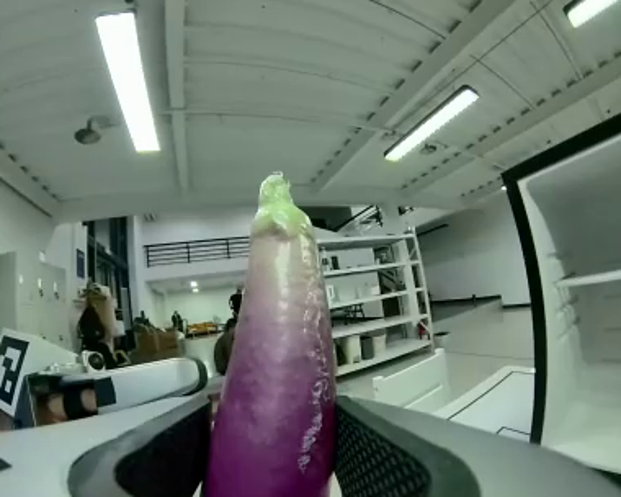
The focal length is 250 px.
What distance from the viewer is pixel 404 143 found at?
252.6 centimetres

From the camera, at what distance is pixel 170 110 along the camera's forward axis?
5.379 ft

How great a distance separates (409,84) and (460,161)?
2.171 m

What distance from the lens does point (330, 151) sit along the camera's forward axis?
3166 millimetres

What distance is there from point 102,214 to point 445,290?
7.121 m

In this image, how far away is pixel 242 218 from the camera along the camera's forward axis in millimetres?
5435

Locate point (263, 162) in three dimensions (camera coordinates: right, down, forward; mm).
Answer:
(-582, -1124, 3120)

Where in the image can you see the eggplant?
(273, 402)

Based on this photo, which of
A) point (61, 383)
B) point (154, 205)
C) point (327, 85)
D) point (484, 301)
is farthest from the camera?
point (484, 301)

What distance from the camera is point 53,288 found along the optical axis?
1.729 meters

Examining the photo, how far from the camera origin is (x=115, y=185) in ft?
8.519

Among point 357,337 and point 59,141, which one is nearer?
point 59,141

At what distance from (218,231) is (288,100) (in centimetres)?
366.4

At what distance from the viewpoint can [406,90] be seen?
7.065 ft

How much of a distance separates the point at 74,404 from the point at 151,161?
3.045 metres

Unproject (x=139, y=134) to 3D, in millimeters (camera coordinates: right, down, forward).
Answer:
(-1271, -916, 1566)

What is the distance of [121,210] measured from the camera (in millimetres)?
2786

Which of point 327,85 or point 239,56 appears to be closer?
point 239,56
